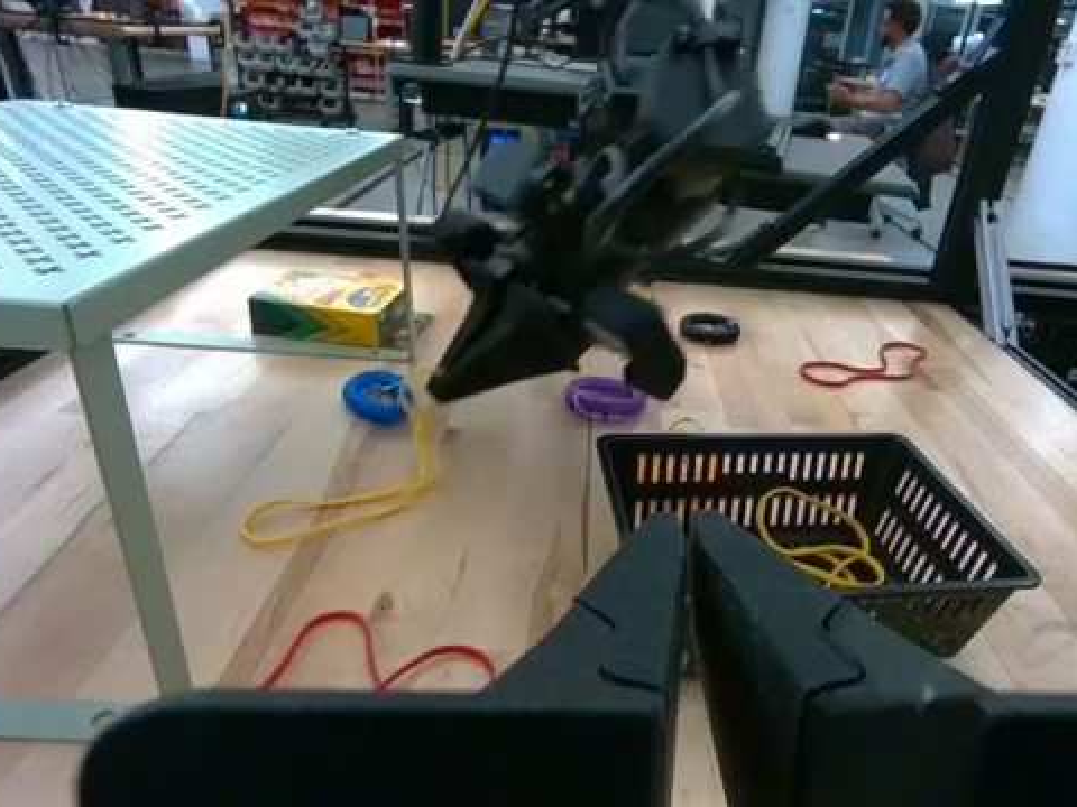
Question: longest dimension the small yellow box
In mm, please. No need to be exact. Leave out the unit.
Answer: 112

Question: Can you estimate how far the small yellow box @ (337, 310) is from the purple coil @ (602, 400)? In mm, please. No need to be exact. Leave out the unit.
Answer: 211

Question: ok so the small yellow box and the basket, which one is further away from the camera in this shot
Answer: small yellow box

